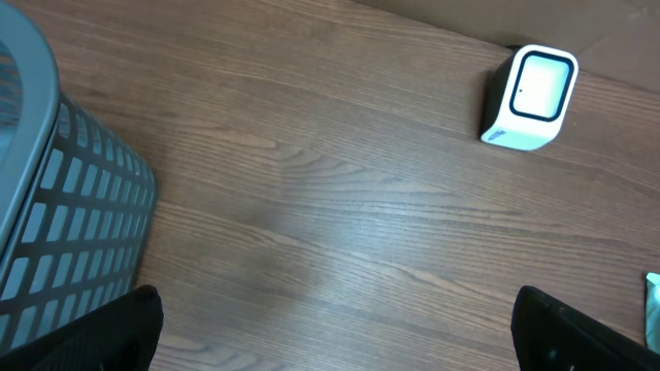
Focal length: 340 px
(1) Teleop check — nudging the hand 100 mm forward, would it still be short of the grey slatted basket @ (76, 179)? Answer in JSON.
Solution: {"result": true}
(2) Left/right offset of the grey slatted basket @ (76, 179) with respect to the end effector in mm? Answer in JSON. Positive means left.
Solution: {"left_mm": 191}
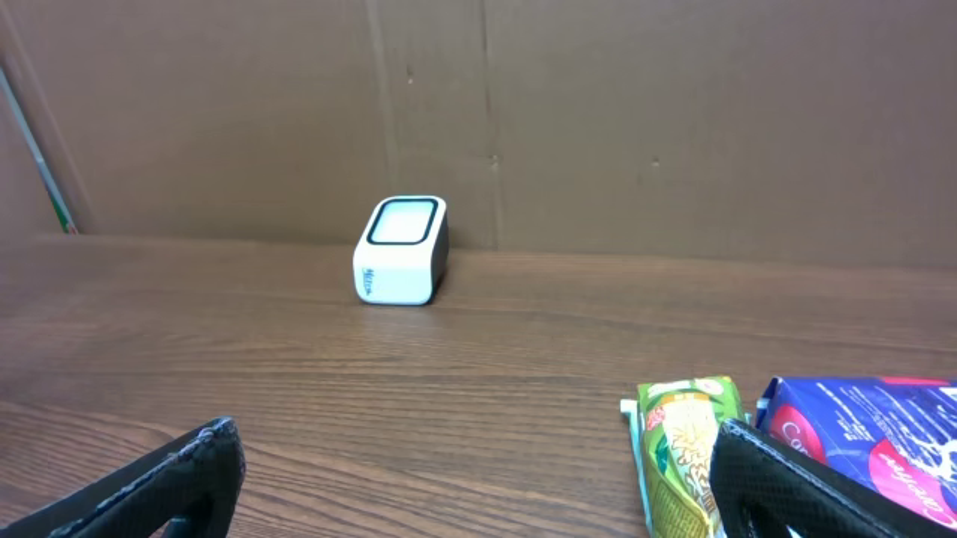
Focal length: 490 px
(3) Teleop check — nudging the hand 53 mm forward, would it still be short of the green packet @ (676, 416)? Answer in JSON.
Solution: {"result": true}
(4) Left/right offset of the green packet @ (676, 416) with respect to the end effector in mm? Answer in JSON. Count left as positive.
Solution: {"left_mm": -105}
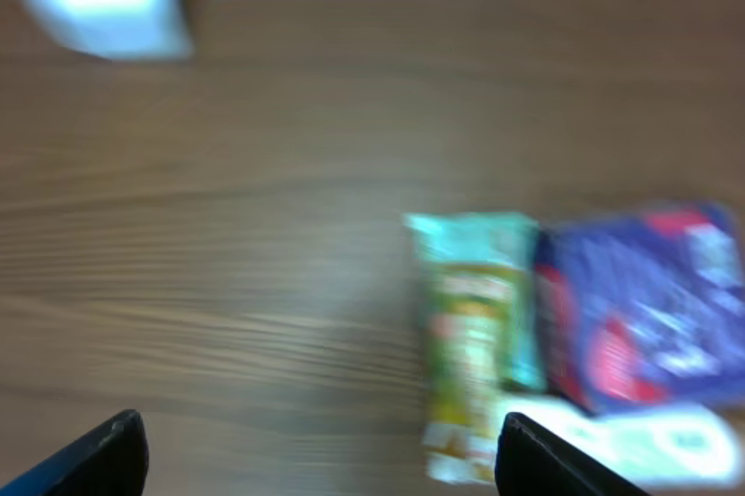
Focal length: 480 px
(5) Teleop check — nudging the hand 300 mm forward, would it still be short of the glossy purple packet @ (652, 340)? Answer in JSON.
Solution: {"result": false}
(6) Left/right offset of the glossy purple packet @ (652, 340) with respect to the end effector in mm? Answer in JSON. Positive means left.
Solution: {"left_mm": -211}
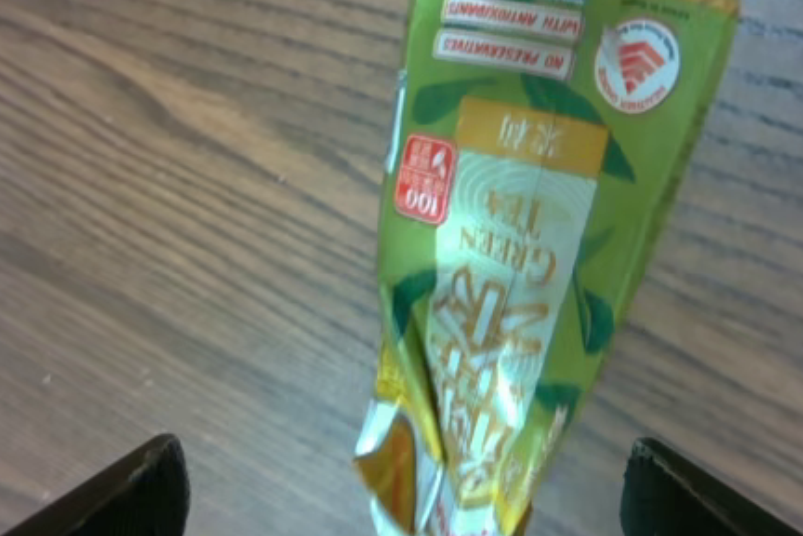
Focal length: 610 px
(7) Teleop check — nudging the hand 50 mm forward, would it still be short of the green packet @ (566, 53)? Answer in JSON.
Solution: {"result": false}
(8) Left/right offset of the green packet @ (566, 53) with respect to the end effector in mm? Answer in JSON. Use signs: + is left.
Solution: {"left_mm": -27}
